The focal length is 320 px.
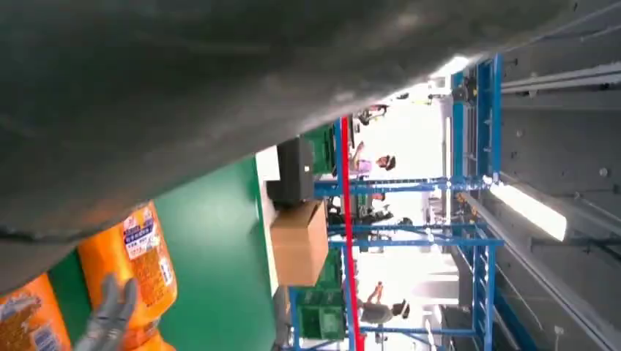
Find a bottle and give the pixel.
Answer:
[136, 256]

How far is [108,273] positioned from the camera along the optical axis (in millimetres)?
303
